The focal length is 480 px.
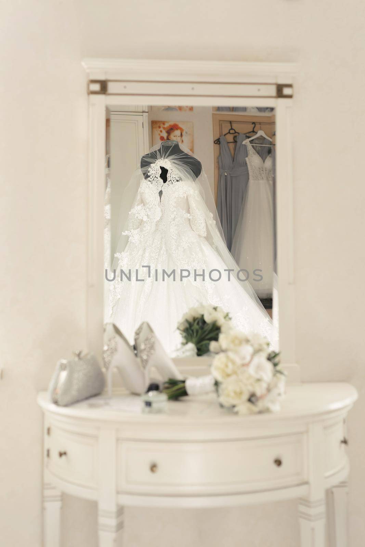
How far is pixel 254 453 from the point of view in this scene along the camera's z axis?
4.74 feet

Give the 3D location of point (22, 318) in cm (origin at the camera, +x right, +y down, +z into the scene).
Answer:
(-64, 18, 190)

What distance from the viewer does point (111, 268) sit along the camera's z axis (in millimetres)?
1893

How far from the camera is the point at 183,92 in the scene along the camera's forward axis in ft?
6.36

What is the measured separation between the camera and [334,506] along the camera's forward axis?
1.87 meters

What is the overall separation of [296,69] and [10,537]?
2215 mm

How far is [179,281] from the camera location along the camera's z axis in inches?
74.9

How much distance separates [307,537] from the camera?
153cm

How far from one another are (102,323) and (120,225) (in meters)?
0.39

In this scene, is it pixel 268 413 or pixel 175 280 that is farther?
pixel 175 280

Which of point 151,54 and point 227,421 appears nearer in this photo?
point 227,421

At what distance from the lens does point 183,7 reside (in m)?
1.98

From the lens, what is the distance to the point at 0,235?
1901mm

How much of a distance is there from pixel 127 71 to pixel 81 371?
1188 mm

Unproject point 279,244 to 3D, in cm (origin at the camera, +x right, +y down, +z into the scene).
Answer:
(40, -12, 195)

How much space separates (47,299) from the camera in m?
1.91

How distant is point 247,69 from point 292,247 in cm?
75

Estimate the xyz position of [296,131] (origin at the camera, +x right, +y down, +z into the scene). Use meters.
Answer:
(0.48, -0.59, 2.00)

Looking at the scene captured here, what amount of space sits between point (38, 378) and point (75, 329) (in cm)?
24

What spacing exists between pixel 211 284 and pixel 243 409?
0.61 metres
